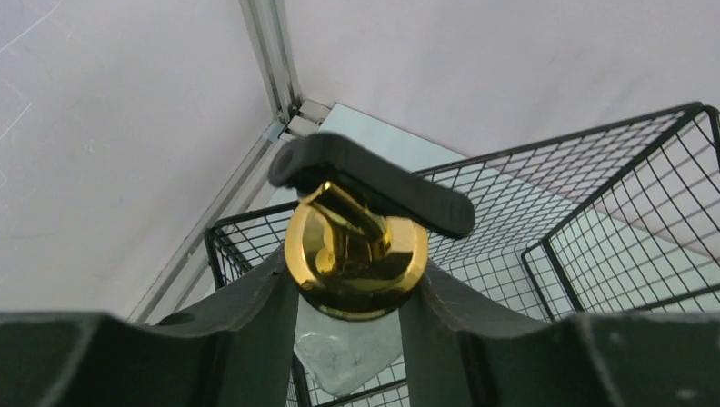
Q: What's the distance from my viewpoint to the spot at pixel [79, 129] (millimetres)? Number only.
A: 277
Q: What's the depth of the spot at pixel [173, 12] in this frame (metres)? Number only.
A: 0.309
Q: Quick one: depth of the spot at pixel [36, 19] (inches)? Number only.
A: 8.8
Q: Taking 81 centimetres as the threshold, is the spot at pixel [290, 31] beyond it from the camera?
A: No.
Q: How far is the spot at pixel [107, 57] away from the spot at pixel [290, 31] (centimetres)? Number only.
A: 20.3
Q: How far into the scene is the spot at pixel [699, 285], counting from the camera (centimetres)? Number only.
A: 39.7
